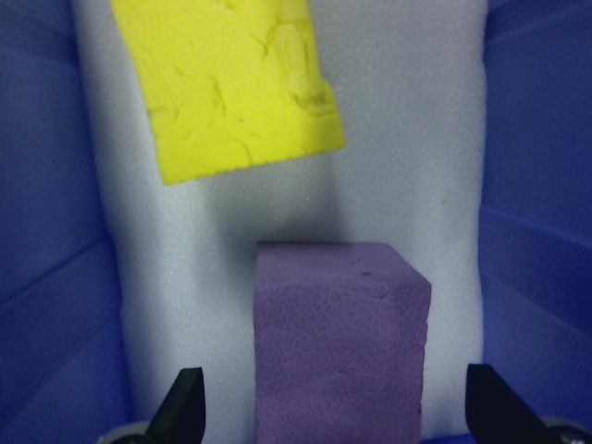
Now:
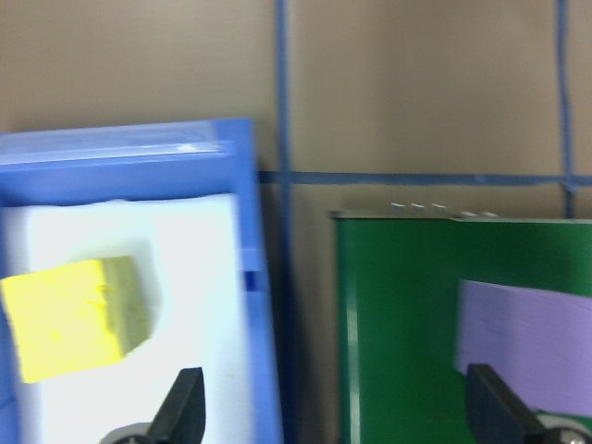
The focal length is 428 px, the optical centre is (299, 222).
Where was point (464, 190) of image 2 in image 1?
out of view
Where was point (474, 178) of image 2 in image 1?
out of view
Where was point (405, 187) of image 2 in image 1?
out of view
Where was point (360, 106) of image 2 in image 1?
out of view
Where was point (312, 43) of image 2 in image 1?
out of view
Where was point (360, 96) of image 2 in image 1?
out of view
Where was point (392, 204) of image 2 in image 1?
out of view
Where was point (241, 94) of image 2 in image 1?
out of view
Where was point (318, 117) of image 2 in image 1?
out of view
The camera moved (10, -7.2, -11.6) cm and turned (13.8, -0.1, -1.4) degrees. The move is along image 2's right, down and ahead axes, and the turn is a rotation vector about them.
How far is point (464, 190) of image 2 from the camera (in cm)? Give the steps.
Match in image 1: out of view, so can't triangulate
Depth by eye: about 34.6 cm
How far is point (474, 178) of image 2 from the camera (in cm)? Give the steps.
Match in image 1: out of view, so can't triangulate
Depth by eye: about 34.6 cm
